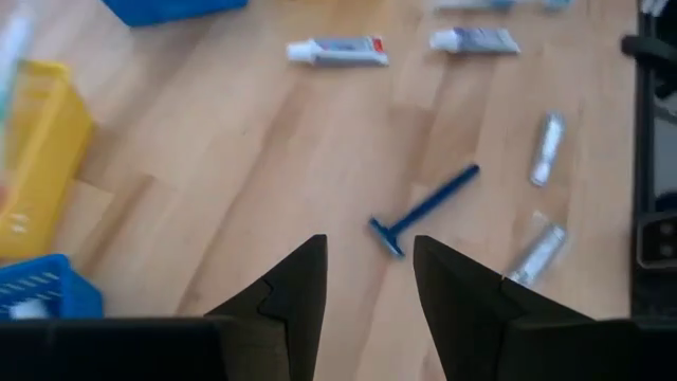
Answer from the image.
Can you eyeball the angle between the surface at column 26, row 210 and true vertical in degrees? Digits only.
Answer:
10
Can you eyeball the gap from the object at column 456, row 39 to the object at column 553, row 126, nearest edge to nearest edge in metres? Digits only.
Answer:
0.08
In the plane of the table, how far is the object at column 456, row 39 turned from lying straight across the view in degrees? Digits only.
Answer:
7
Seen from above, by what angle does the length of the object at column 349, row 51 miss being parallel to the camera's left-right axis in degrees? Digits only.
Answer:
6
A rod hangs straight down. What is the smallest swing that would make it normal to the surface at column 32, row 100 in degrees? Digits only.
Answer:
51
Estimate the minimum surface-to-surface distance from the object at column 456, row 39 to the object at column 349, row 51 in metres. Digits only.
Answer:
0.05
